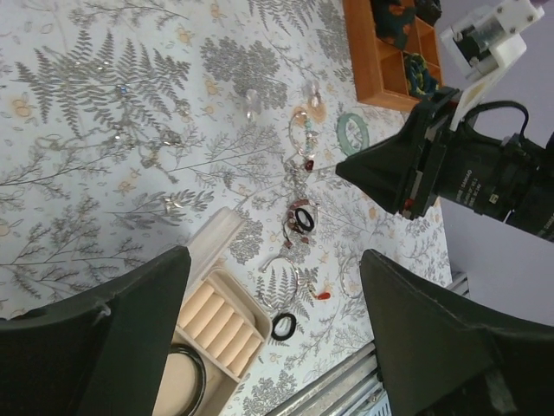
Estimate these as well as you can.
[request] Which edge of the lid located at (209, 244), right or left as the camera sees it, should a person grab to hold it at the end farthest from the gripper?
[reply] left
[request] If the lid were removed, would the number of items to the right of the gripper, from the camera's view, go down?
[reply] no
